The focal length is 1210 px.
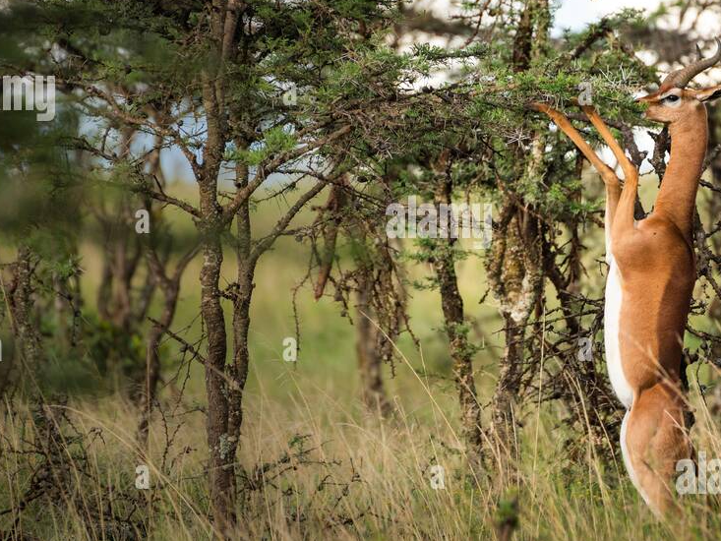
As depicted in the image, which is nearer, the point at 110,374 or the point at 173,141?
the point at 173,141

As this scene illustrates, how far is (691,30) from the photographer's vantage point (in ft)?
40.4

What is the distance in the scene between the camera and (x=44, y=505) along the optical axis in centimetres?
789

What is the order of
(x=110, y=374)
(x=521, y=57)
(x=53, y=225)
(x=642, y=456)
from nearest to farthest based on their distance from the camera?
(x=53, y=225) < (x=642, y=456) < (x=521, y=57) < (x=110, y=374)

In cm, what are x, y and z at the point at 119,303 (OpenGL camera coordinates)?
(-271, -37, -1381)

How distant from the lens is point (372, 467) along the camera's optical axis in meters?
6.93

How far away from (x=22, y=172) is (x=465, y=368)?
3848mm

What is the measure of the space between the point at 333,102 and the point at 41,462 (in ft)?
10.9

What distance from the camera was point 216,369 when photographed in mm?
6573

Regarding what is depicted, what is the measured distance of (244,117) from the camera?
6.96 meters

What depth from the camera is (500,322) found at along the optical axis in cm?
1389

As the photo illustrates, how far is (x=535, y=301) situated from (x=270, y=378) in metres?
9.38

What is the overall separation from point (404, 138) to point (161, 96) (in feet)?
4.61

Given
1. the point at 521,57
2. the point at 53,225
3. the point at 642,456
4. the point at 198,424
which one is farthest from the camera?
the point at 198,424

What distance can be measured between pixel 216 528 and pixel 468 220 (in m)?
2.66

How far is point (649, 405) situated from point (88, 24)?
3408 mm

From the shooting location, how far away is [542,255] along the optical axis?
25.5 ft

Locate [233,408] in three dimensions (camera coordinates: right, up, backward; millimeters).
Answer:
(-705, -772, -6800)

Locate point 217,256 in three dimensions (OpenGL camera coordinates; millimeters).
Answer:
(-771, 77, -6615)

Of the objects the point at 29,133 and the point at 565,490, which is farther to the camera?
the point at 565,490

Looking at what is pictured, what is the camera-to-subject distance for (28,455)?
28.9 ft

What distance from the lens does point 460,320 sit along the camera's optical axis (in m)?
8.15

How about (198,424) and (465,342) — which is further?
(198,424)
